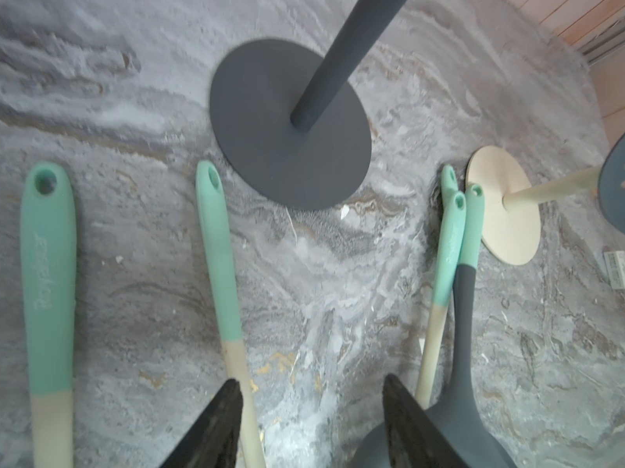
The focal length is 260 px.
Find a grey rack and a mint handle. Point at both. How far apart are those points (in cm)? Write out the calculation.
Grey rack: pixel (290, 134), depth ≈ 20.8 cm
Mint handle: pixel (218, 251), depth ≈ 16.0 cm
Offset across the image ≈ 9.3 cm
Depth offset = 20.8 - 16.0 = 4.8 cm
Distance = sqrt(offset across the image^2 + depth offset^2) = sqrt(9.3^2 + 4.8^2) = 10.5 cm
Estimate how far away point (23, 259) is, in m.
0.127
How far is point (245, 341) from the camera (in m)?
0.170
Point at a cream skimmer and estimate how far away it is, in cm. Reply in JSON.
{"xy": [234, 348], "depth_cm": 15.6}
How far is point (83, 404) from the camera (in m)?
0.134
